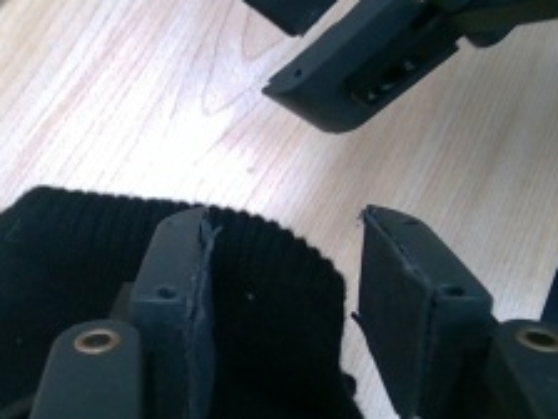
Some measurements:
camera distance point (302,58) minus the black ribbed sock at (78,298) ... 3.5 cm
the worktop at (78,73) vs point (130,385) nearer camera ... Point (130,385)
point (235,56) z-depth ... 20.2 cm
point (23,175) z distance from camera ... 16.9 cm
farther object (point (389,51) | point (367,140)) ... Point (367,140)
lens-to-point (536,143) distance ... 21.6 cm
Euclidean point (367,140)–point (130,385) ... 15.6 cm
